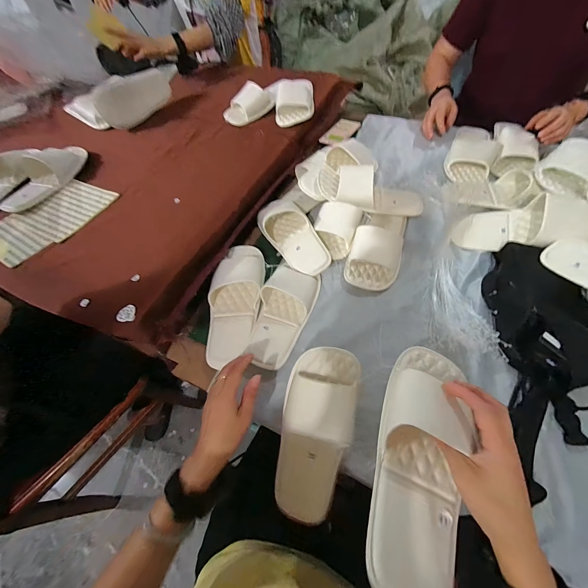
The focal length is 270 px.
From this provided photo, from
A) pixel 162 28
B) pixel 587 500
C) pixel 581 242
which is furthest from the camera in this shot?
pixel 162 28

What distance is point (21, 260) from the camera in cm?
51.1

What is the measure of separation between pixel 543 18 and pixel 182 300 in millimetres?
1154

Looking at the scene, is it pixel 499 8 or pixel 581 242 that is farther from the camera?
pixel 499 8

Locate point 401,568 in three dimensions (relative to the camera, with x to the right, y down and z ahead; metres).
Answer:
(0.095, 0.241, 0.242)

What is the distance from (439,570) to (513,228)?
0.594 m

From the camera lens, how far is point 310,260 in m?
0.560

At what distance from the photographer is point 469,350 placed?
0.453 meters

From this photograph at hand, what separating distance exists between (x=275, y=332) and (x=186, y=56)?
100.0 cm

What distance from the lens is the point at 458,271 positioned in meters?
0.552

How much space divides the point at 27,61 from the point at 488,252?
1.429m

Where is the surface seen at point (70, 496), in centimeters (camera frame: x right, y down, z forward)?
(-62.6, 56.6, 76.7)

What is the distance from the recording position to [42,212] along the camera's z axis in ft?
1.918

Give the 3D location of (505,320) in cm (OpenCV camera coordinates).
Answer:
(36.0, 4.5, 46.7)

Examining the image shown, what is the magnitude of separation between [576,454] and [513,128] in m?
0.772

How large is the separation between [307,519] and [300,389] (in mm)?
177

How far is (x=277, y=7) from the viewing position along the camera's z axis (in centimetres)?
183.8

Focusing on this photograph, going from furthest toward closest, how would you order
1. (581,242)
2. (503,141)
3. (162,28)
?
1. (162,28)
2. (503,141)
3. (581,242)

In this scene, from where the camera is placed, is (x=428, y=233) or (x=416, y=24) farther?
(x=416, y=24)

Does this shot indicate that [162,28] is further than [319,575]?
Yes

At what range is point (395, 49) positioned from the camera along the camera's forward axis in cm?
145.5

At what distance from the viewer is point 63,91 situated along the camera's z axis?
0.921 meters

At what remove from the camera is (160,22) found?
114.3 cm
